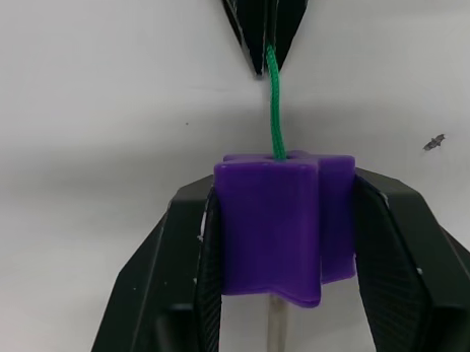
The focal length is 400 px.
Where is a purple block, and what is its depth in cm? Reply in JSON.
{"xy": [287, 226], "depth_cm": 8.2}
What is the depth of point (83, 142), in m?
0.10
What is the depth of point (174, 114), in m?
0.10
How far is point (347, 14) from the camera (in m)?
0.11
